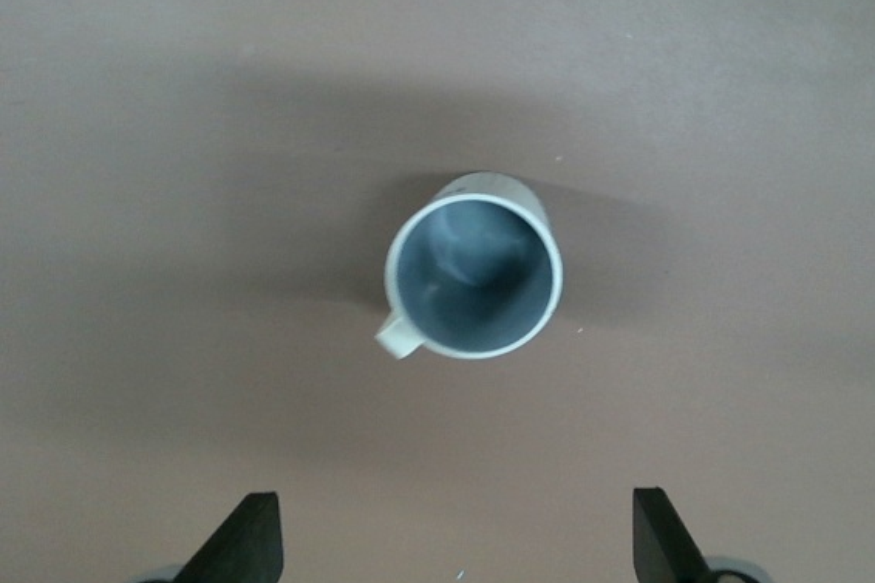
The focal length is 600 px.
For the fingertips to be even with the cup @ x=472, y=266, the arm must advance 221 millimetres.
